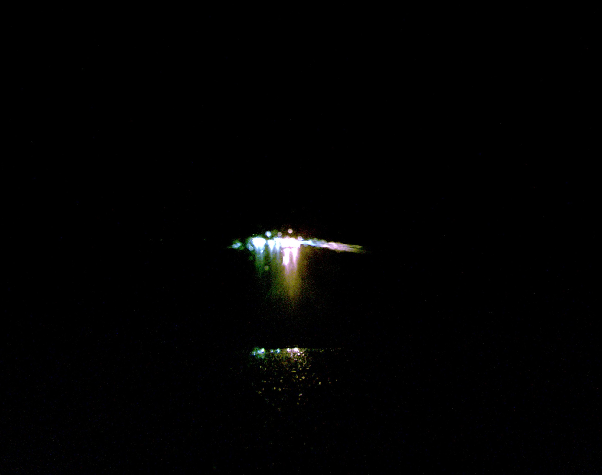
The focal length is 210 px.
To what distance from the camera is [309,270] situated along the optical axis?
429 inches

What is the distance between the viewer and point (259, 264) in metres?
13.5

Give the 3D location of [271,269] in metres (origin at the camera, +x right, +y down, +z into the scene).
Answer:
(-1.64, 1.61, 11.41)

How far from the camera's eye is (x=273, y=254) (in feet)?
73.6

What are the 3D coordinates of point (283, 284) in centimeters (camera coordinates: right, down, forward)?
(-67, 162, 767)

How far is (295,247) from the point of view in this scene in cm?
3420

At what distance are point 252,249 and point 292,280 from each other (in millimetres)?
27067

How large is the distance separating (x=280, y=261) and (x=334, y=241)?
26.1 meters

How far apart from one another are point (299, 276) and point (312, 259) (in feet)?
22.1

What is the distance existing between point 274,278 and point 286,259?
24.4ft

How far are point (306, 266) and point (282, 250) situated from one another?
14.4 m

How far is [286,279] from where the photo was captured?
8.65 m

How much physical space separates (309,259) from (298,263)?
2690 millimetres

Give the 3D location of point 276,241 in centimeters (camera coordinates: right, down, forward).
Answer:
(-669, 50, 5532)

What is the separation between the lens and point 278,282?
8.11 metres

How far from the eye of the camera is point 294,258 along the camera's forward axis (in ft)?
56.2

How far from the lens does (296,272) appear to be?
10174 millimetres

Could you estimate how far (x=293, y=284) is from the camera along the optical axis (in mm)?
7715
